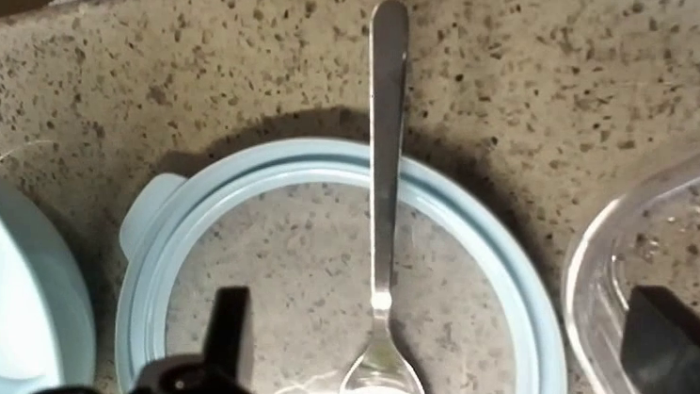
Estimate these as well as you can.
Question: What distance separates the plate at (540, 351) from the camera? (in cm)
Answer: 26.0 cm.

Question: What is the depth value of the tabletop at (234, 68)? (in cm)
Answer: 28.4 cm.

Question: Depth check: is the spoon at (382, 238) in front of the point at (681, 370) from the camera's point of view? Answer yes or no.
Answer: No.

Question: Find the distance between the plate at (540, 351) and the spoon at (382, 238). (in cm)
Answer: 7.3 cm.

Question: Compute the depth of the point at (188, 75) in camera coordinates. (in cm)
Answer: 29.0 cm.

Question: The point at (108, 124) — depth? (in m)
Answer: 0.302 m.

